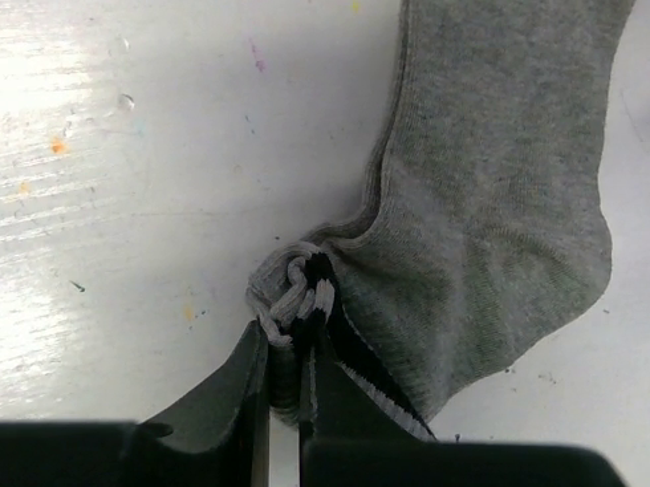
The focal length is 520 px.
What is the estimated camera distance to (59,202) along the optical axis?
0.451 feet

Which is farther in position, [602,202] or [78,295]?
[602,202]

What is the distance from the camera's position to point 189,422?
7.7 centimetres

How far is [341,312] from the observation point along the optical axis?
0.157 meters

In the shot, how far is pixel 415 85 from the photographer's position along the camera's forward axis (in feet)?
0.515

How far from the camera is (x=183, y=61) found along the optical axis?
13.9 cm

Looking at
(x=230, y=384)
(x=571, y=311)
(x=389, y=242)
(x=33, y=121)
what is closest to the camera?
(x=230, y=384)

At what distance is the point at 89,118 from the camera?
13.5cm

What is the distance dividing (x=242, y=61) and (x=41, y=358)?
0.101 m

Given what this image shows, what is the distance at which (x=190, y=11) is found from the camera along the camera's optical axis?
0.447 feet

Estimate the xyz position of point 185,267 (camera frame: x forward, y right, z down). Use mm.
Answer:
(151, -41, 7)

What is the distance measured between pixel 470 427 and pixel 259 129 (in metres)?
0.135

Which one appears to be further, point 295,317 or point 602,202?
point 602,202

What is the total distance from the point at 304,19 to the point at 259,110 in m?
0.027

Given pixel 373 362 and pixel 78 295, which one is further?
pixel 373 362

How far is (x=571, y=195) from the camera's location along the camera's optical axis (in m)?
0.181

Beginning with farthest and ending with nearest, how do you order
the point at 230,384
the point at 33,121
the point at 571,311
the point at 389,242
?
the point at 571,311 > the point at 389,242 > the point at 33,121 > the point at 230,384

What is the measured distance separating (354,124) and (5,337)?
0.116m

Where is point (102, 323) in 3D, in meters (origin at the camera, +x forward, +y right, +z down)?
(0.147, -0.064, 0.023)

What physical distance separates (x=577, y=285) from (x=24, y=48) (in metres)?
0.184

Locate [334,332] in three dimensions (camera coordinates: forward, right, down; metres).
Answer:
(0.153, 0.003, 0.026)

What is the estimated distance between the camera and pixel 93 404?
0.152 meters

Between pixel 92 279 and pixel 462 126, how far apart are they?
0.390ft
